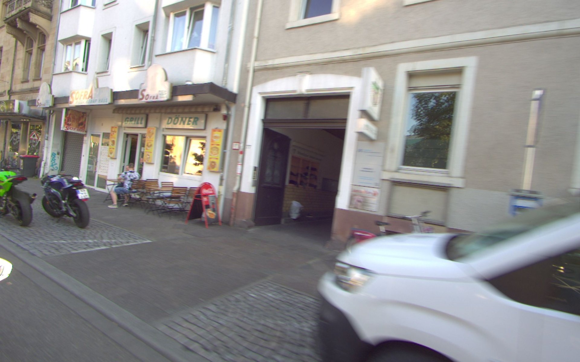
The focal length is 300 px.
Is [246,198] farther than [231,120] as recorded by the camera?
No

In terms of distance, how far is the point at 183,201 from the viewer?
865cm

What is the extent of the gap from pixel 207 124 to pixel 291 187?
130 inches

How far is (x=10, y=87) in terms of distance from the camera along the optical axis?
18291mm

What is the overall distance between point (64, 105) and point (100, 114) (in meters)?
1.28

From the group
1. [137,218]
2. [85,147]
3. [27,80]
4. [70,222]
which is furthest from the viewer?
[27,80]

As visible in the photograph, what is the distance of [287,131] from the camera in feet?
31.2

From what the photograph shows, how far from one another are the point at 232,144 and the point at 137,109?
187 inches

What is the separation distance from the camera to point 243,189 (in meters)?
8.14

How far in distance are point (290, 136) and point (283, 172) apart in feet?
4.05

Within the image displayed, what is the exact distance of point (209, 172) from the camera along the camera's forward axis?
8.95 meters

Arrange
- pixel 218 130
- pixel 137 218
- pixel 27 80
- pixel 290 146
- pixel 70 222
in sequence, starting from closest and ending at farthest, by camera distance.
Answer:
1. pixel 70 222
2. pixel 137 218
3. pixel 218 130
4. pixel 290 146
5. pixel 27 80

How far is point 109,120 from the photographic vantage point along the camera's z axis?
40.1 feet

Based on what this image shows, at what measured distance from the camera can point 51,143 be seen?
14928 mm

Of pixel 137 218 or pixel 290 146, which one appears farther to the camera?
pixel 290 146

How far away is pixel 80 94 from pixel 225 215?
25.5 feet

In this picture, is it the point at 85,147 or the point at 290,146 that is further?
the point at 85,147

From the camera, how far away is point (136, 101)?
372 inches

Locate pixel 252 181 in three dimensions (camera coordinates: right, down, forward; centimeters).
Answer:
(-106, -20, 808)

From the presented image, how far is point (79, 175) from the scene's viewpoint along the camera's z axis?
52.5ft

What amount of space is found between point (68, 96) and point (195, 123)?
7.73 metres

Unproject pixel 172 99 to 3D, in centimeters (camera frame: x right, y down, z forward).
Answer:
(-338, -246, 848)

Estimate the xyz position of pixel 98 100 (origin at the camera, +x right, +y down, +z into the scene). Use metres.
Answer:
(-6.71, -2.97, 10.35)
